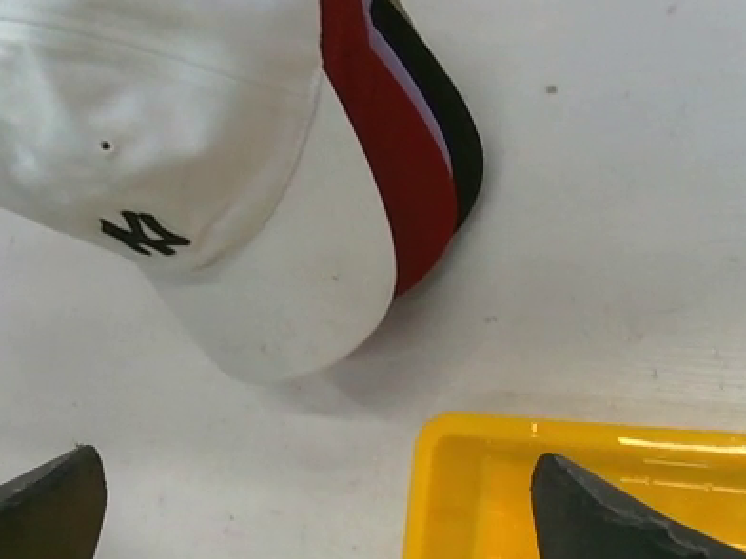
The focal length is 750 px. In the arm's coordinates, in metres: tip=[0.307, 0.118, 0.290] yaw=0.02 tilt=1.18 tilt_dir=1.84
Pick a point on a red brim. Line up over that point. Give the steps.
Red brim: pixel (383, 132)
Spot straight below the gripper: (609, 525)
Gap right in the image ≈ -0.070 m
Gap up in the image ≈ 0.185 m
Image right, in the arm's axes = (cos(yaw), sin(yaw)) = (cos(0.02), sin(0.02)) = (1.000, 0.020)
Image up, in the arm's axes = (-sin(yaw), cos(yaw)) = (-0.020, 1.000)
Move = gap right × image right + gap up × image up = -0.070 × (1.000, 0.020) + 0.185 × (-0.020, 1.000) = (-0.074, 0.184) m
New position = tip + move = (0.307, 0.118) + (-0.074, 0.184) = (0.233, 0.302) m
Distance to move = √((-0.074)² + 0.184²) = 0.198 m
Already lined up (within 0.02 m)? 0.198 ≥ 0.02, so no
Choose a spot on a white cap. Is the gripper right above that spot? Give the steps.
White cap: pixel (120, 132)
Spot straight below the gripper: (609, 525)
Gap right in the image ≈ -0.122 m
Gap up in the image ≈ 0.139 m
Image right, in the arm's axes = (cos(yaw), sin(yaw)) = (cos(0.02), sin(0.02)) = (1.000, 0.020)
Image up, in the arm's axes = (-sin(yaw), cos(yaw)) = (-0.020, 1.000)
Move = gap right × image right + gap up × image up = -0.122 × (1.000, 0.020) + 0.139 × (-0.020, 1.000) = (-0.125, 0.137) m
New position = tip + move = (0.307, 0.118) + (-0.125, 0.137) = (0.182, 0.255) m
Distance to move = √((-0.125)² + 0.137²) = 0.185 m
Lined up (within 0.02 m)? 0.185 ≥ 0.02, so no
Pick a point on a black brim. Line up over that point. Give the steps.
Black brim: pixel (459, 132)
Spot straight below the gripper: (609, 525)
Gap right in the image ≈ -0.053 m
Gap up in the image ≈ 0.209 m
Image right, in the arm's axes = (cos(yaw), sin(yaw)) = (cos(0.02), sin(0.02)) = (1.000, 0.020)
Image up, in the arm's axes = (-sin(yaw), cos(yaw)) = (-0.020, 1.000)
Move = gap right × image right + gap up × image up = -0.053 × (1.000, 0.020) + 0.209 × (-0.020, 1.000) = (-0.057, 0.208) m
New position = tip + move = (0.307, 0.118) + (-0.057, 0.208) = (0.250, 0.326) m
Distance to move = √((-0.057)² + 0.208²) = 0.216 m
Already lined up (within 0.02 m)? 0.216 ≥ 0.02, so no
